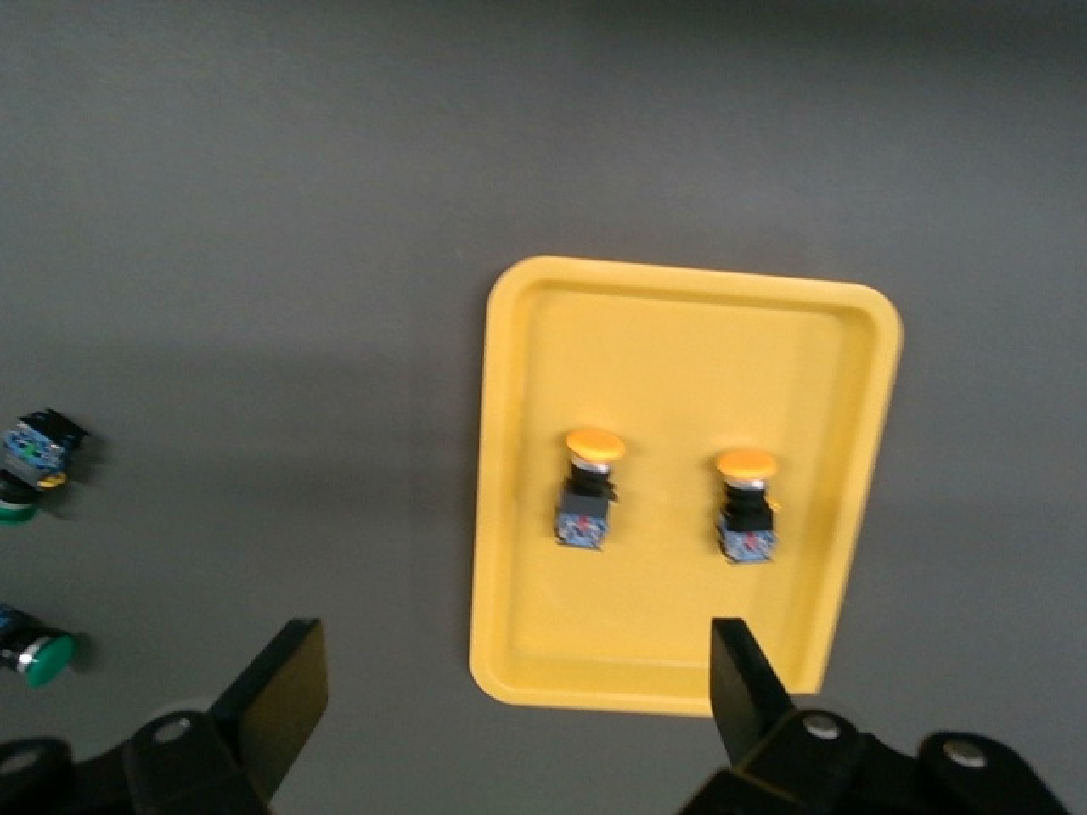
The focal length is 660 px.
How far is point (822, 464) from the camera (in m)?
0.473
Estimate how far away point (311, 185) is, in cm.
42.5
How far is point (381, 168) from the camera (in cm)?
42.2
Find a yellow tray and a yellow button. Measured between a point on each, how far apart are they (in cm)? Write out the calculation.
Yellow tray: pixel (692, 364), depth ≈ 45.6 cm
Yellow button: pixel (595, 445), depth ≈ 44.7 cm
Offset in the image plane ≈ 8.8 cm
Depth offset = 45.6 - 44.7 = 0.9 cm
Distance = √(offset in the image plane² + depth offset²) = √(8.8² + 0.9²) = 8.8 cm
